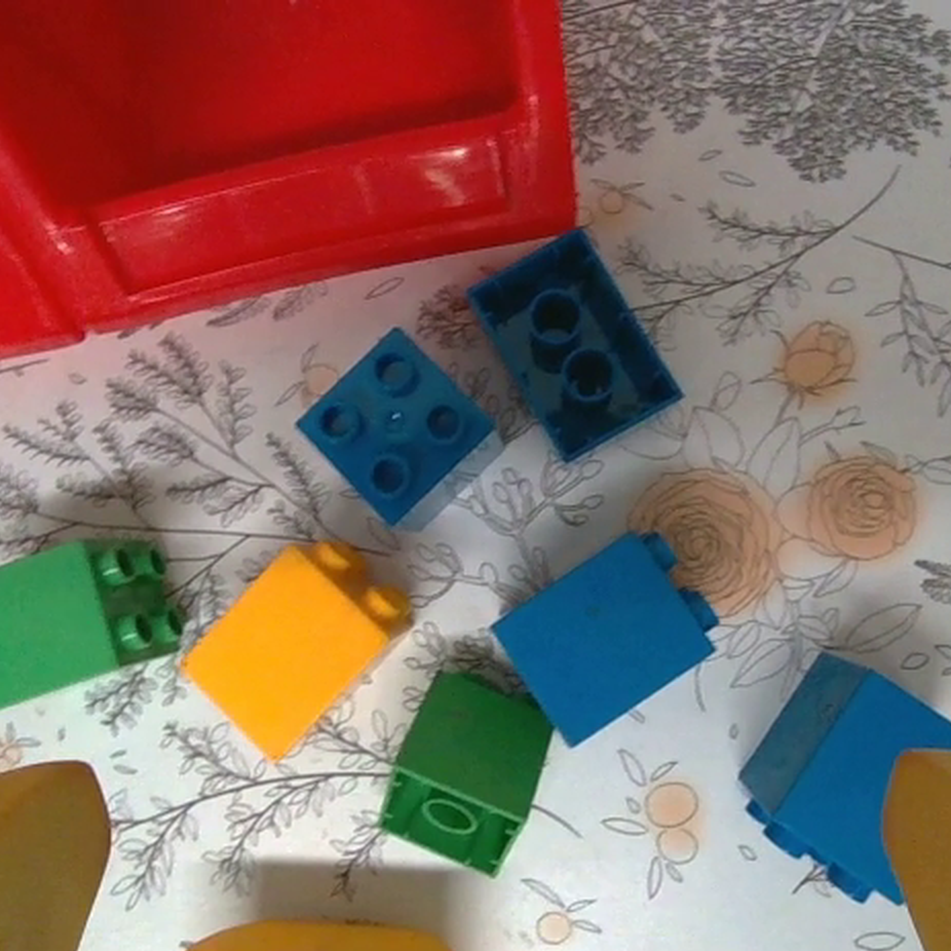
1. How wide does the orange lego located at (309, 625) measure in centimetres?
3.1
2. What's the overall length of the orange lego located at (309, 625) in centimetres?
4.5
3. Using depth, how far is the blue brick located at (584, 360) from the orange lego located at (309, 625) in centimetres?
8.9
